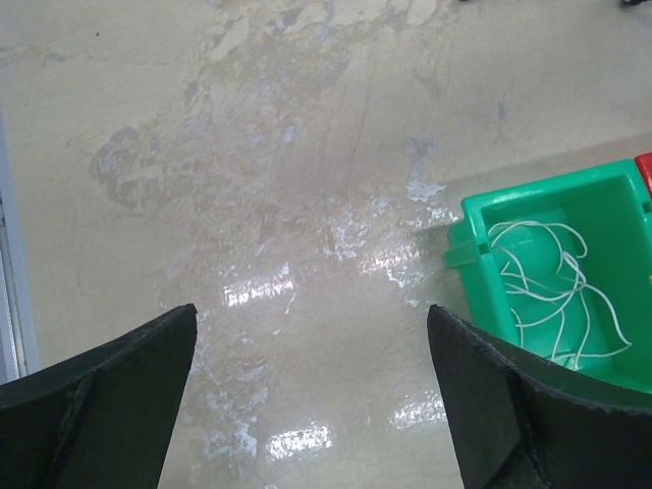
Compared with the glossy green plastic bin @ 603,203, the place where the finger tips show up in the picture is lower.
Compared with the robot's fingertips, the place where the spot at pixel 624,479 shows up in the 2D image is lower.
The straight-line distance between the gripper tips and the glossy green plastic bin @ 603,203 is 25 cm.
